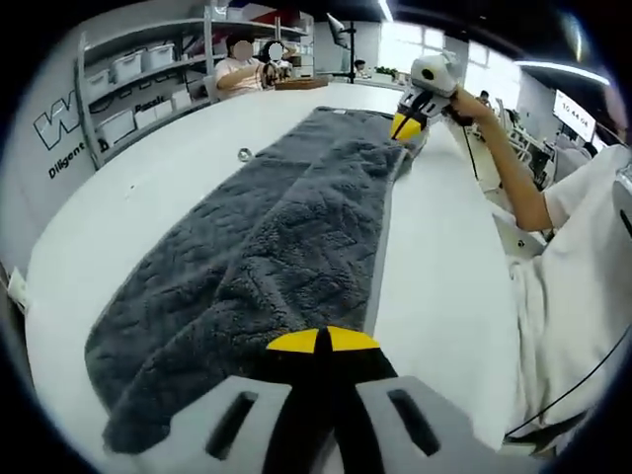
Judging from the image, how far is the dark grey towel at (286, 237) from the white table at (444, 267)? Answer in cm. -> Around 14.2 cm.
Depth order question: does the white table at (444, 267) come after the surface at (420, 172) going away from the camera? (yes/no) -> No.
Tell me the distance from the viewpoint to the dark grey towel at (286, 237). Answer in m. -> Around 0.171 m.
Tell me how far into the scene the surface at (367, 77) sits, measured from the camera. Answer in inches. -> Around 106.4 in.
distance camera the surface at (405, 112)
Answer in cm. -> Around 28.4 cm.
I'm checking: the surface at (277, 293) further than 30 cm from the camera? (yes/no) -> No.
